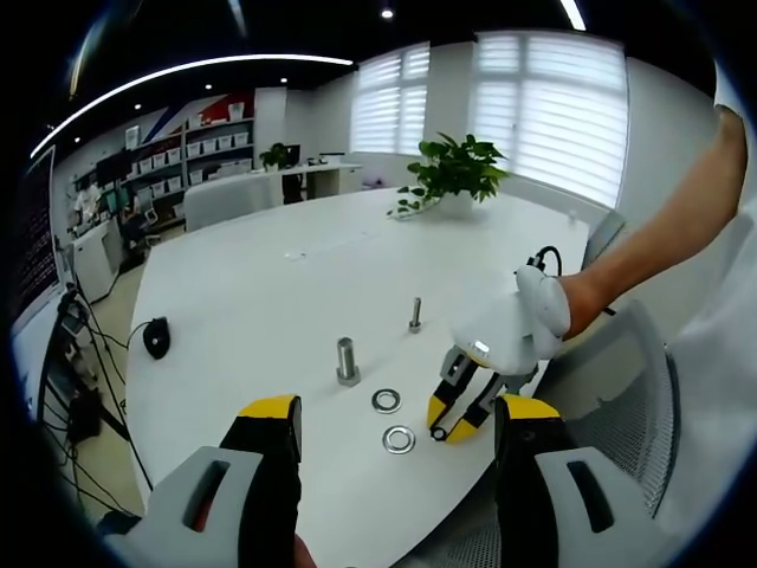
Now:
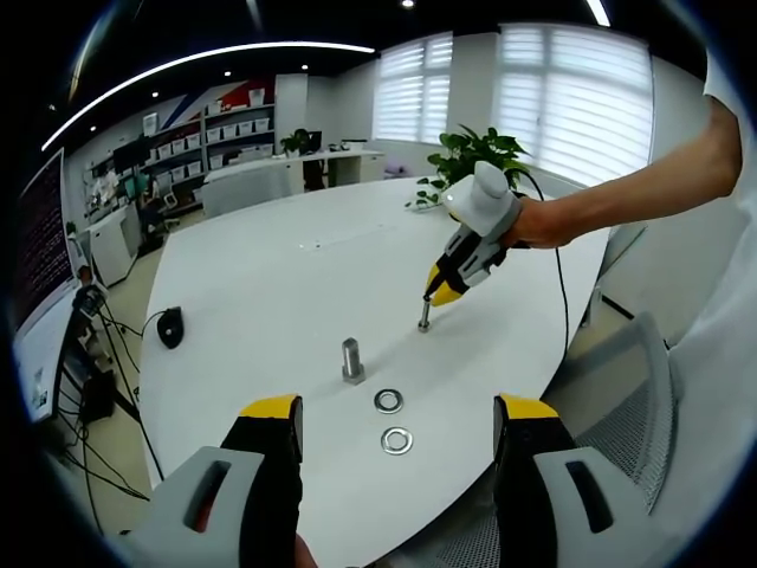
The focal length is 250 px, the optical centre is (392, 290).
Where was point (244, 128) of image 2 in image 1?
[223, 142]
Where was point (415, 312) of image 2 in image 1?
[406, 314]
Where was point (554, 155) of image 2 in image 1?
[530, 160]
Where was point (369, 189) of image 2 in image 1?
[350, 200]
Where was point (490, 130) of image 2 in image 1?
[468, 137]
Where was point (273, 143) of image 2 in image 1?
[252, 158]
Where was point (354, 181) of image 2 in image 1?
[333, 194]
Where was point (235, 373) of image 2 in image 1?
[226, 381]
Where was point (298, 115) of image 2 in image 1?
[277, 129]
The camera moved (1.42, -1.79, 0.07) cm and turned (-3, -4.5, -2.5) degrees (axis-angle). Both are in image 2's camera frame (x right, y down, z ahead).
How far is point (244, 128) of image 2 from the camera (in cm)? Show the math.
In image 1: (223, 142)
Lens distortion: too large to triangulate
Estimated depth ≈ 307.0 cm
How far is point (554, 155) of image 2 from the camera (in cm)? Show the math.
In image 1: (530, 160)
Lens distortion: too large to triangulate
Estimated depth ≈ 179.2 cm
